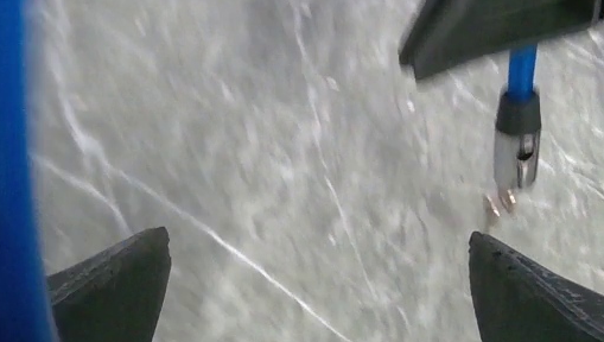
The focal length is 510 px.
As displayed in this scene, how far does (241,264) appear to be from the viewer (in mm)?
346

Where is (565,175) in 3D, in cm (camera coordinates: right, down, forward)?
(22.5, 0.3, 42.0)

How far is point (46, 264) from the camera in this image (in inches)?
12.84

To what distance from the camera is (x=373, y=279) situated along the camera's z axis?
0.357 meters

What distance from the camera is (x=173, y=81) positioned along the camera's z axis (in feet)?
1.280

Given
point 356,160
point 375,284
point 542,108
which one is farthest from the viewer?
point 542,108

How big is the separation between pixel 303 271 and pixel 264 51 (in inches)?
7.02

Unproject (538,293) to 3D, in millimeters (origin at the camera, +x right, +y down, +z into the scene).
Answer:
(45, 23, 94)

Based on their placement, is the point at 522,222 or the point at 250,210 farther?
the point at 522,222

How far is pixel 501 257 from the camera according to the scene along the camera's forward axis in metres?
0.117

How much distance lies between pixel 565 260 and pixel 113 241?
13.15 inches

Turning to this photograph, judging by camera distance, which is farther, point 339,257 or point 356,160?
point 356,160

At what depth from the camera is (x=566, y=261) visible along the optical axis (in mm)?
388

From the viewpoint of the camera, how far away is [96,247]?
335mm

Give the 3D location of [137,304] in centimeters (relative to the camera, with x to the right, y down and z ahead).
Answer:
(-4.0, 3.3, 12.8)

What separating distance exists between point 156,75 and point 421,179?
0.216 meters

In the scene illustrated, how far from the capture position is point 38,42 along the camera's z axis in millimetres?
384

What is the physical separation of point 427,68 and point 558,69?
1.033 feet

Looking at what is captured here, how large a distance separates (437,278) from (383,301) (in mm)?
45

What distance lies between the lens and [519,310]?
103 mm

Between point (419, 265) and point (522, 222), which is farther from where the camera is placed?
point (522, 222)

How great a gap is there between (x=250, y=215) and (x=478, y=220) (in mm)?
175

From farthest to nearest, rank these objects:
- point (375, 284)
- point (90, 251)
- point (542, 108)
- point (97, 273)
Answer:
point (542, 108) > point (375, 284) > point (90, 251) > point (97, 273)
